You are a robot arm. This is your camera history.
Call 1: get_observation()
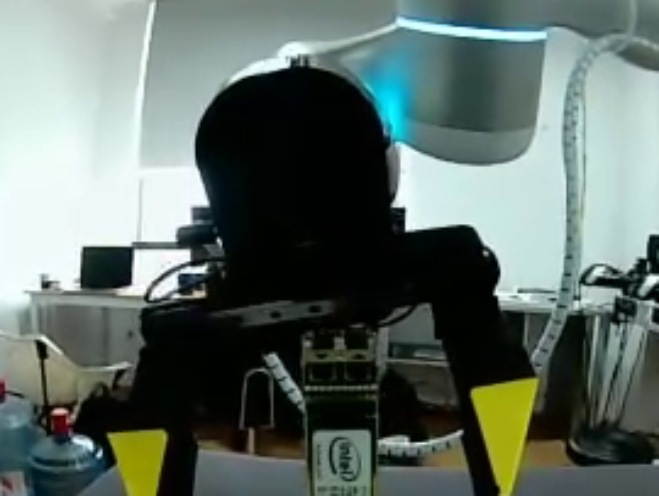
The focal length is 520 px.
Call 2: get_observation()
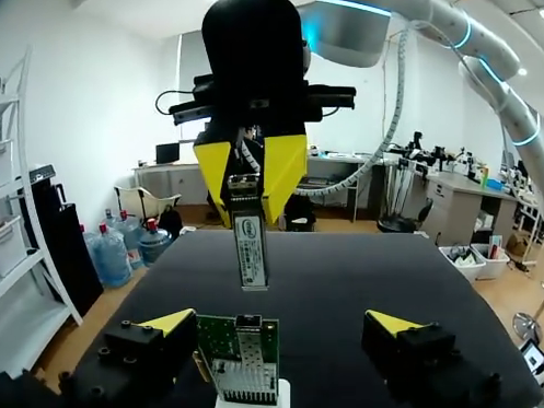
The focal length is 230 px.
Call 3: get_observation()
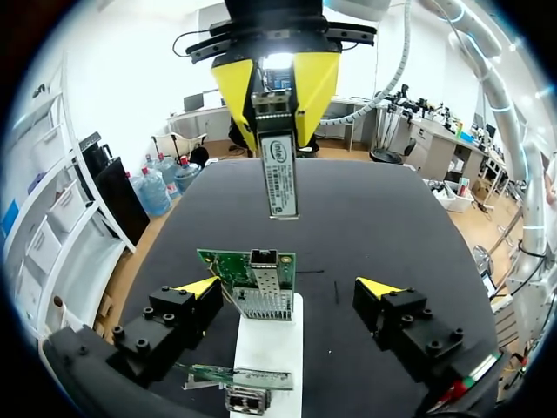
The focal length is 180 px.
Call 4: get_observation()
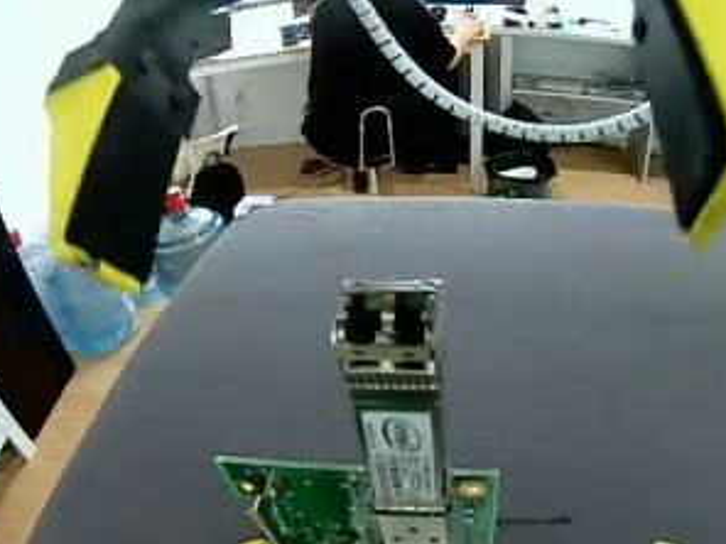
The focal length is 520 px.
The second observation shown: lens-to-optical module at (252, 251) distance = 0.12 meters
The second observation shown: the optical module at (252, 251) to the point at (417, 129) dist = 3.09 meters
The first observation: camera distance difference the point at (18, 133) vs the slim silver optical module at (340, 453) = 2.17 meters
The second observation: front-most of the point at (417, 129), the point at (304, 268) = the point at (304, 268)
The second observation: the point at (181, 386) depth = 0.19 meters
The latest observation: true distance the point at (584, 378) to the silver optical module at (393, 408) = 0.26 meters
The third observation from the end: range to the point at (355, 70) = 2.43 meters
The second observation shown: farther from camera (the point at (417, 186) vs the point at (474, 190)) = the point at (417, 186)
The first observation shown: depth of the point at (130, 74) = 3.07 meters
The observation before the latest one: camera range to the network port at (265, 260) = 0.11 meters
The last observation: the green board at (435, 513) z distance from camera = 0.11 meters
